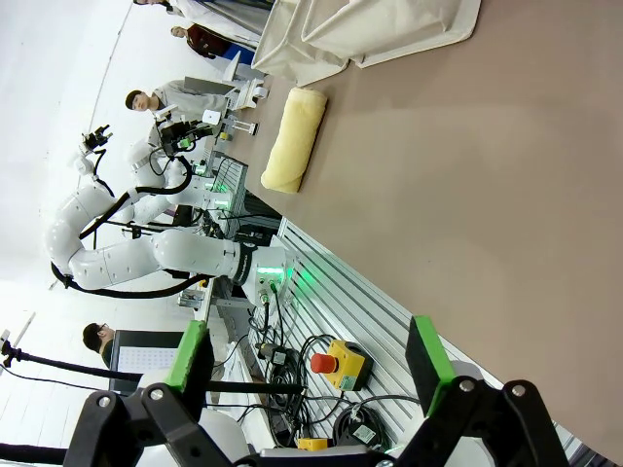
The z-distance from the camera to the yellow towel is twenty-five inches.
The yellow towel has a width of three inches.
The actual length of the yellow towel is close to eight inches.
